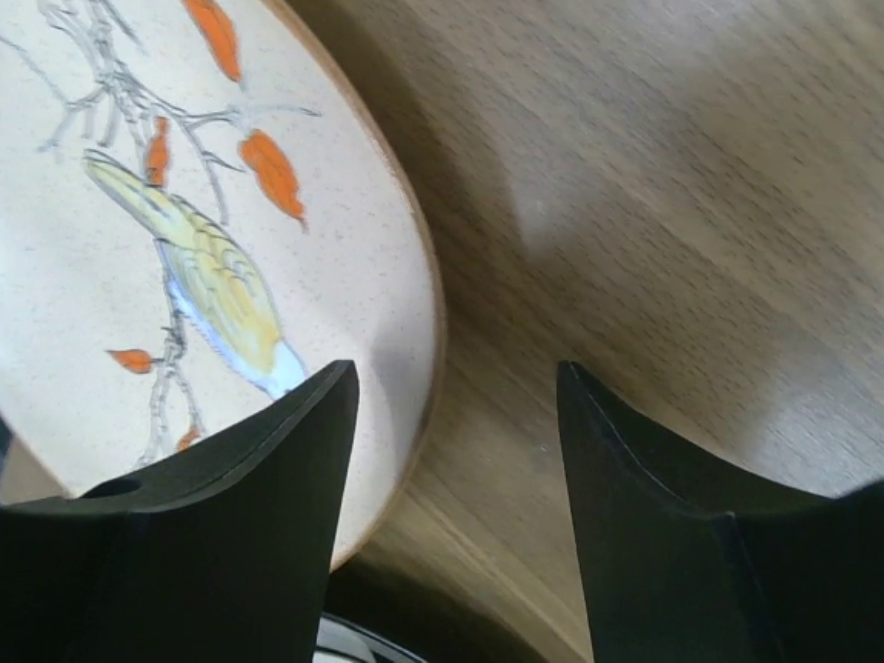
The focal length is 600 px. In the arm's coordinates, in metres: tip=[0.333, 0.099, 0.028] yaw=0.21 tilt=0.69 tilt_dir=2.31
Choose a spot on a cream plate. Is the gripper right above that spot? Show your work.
Cream plate: at (205, 228)
Going straight down, the gripper lands at: (479, 355)
Gap right in the picture: about -0.085 m
Gap up in the picture: about 0.030 m
Picture right, in the arm's axes = (cos(yaw), sin(yaw)) = (cos(0.21), sin(0.21)) = (0.978, 0.208)
Picture up, in the arm's axes = (-sin(yaw), cos(yaw)) = (-0.208, 0.978)
Move = gap right * picture right + gap up * picture up = -0.085 * (0.978, 0.208) + 0.030 * (-0.208, 0.978) = (-0.089, 0.012) m
New position = tip + move = (0.333, 0.099) + (-0.089, 0.012) = (0.244, 0.111) m
Distance to move = sqrt((-0.089)^2 + 0.012^2) = 0.090 m
Lined up (within 0.02 m)? 0.090 >= 0.02, so no
